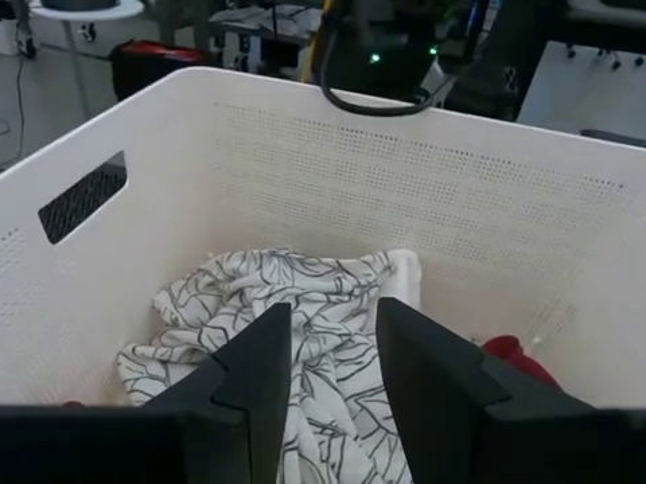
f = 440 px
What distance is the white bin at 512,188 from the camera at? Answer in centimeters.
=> Around 35.5 centimeters.
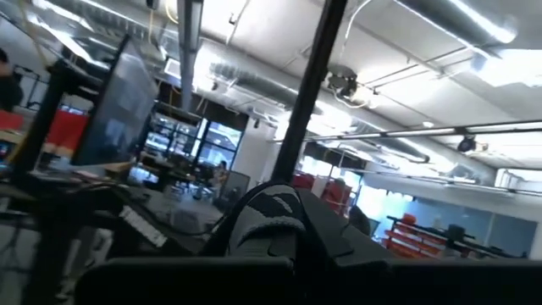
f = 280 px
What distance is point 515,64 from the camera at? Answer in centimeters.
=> Around 222.8 centimeters.
